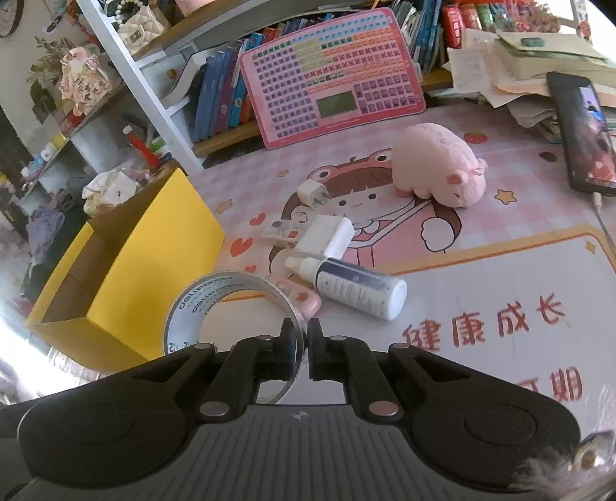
Along the camera's viewing axis, the surface at x=99, y=345 is 21.6 centimetres out.
In terms of distance to the camera, between the surface at x=514, y=310 and the surface at x=82, y=257 the larger belongs to the surface at x=82, y=257.
Comparing the surface at x=451, y=370 with the surface at x=365, y=237, the object at greater depth is the surface at x=365, y=237.
The surface at x=505, y=142 lies at roughly 29.4 centimetres from the camera.
